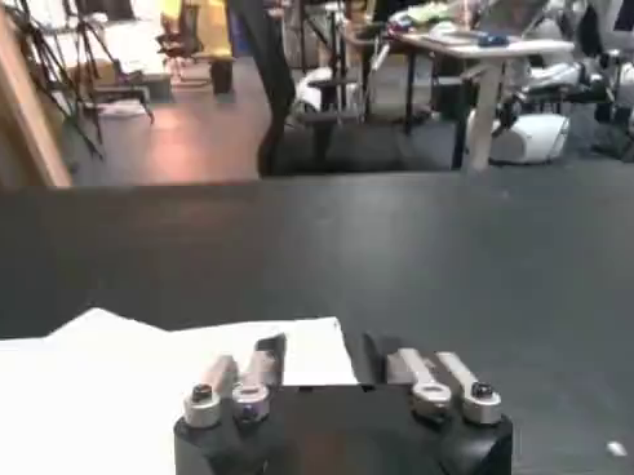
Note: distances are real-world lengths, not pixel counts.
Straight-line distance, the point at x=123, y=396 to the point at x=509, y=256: 11.8 inches.
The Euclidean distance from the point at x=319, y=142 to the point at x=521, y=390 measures 52.0 inches.
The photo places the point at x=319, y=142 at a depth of 58.3 inches.
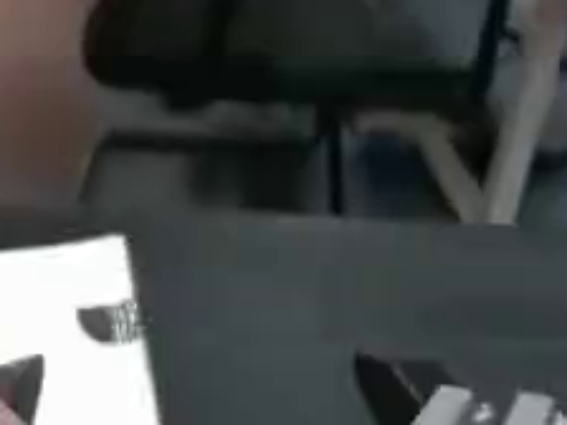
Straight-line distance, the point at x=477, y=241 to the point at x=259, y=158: 71.2 inches.
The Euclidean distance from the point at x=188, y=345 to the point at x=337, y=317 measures 2.8 inches.
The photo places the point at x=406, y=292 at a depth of 15.7 inches.
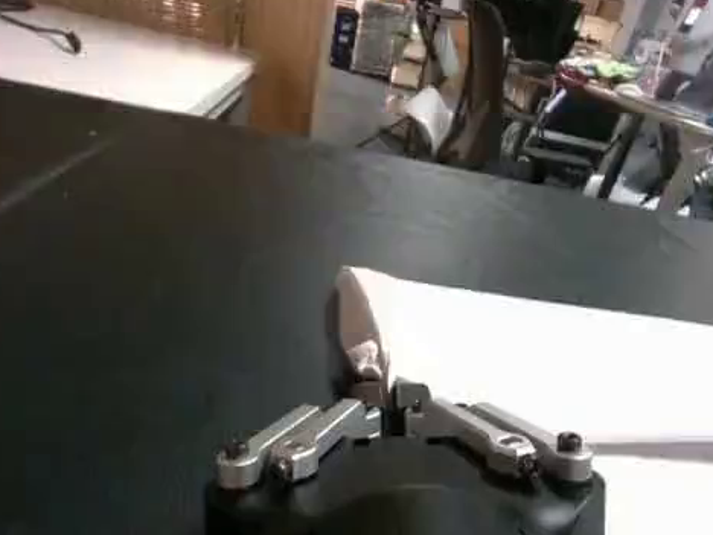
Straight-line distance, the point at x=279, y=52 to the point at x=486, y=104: 31.8 inches.
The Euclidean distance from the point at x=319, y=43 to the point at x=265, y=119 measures 8.9 inches.
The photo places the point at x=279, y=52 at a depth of 41.1 inches.
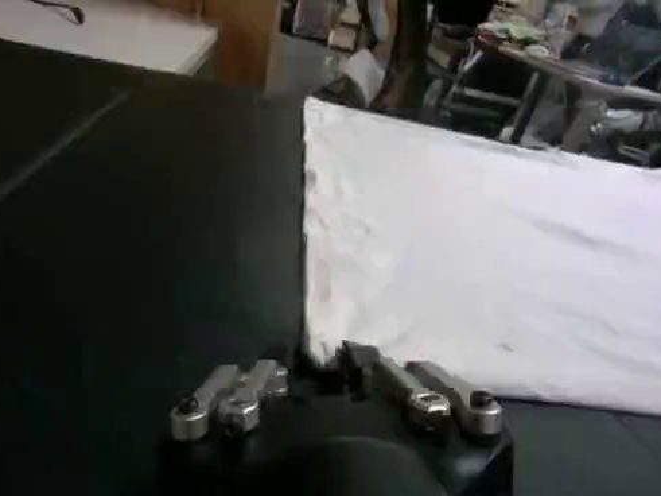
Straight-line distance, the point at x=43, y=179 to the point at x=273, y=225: 6.8 inches.
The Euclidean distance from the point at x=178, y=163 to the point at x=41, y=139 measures 4.5 inches.
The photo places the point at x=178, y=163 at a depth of 15.0 inches.
